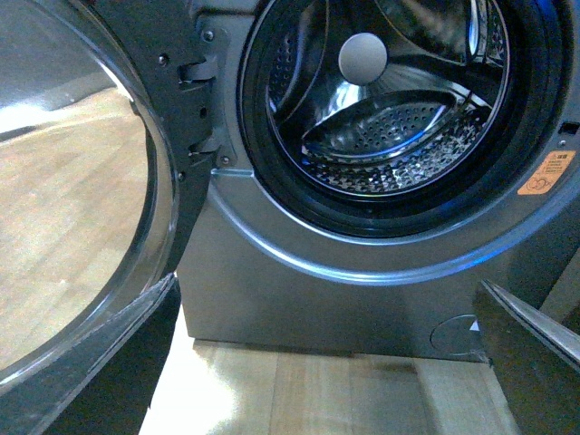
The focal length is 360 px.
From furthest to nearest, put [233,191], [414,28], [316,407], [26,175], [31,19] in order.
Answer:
[414,28] → [316,407] → [233,191] → [26,175] → [31,19]

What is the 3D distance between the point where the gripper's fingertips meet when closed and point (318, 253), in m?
0.453

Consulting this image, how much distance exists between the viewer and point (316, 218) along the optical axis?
1.732 ft

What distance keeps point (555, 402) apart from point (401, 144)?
2.657 feet

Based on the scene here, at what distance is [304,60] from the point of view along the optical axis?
772mm

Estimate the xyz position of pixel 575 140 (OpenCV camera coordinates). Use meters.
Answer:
(0.335, -0.096, 0.421)

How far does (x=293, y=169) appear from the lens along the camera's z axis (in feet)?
1.798

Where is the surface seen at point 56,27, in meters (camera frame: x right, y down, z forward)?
(-0.139, -0.116, 0.213)

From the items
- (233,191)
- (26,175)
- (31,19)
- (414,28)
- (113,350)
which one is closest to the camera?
(113,350)

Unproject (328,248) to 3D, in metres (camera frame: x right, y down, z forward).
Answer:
(0.058, 0.039, 0.547)

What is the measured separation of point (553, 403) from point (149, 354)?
0.286 feet

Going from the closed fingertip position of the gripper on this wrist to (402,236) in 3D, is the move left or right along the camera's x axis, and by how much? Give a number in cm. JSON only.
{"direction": "right", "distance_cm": 15.7}

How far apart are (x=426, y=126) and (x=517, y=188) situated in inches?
16.28

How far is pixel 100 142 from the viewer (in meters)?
0.281

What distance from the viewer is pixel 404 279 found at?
55.8cm

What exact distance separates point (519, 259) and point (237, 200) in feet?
1.370

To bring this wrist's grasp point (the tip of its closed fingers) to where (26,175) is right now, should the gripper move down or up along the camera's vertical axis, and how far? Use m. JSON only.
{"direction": "up", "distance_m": 0.053}

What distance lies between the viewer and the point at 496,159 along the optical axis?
1.555ft

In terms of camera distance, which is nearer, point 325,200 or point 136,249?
point 136,249

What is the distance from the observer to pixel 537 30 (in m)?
0.375

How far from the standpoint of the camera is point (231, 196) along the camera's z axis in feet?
1.652

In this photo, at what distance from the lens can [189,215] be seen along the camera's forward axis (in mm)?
430

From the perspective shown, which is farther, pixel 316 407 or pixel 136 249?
pixel 316 407

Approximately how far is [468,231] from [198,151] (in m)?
0.383

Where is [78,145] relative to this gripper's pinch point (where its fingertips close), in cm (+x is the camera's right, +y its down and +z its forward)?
(-17.0, -7.7, 17.0)

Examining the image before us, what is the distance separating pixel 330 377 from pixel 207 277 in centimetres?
28.9

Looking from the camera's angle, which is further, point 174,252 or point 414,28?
point 414,28
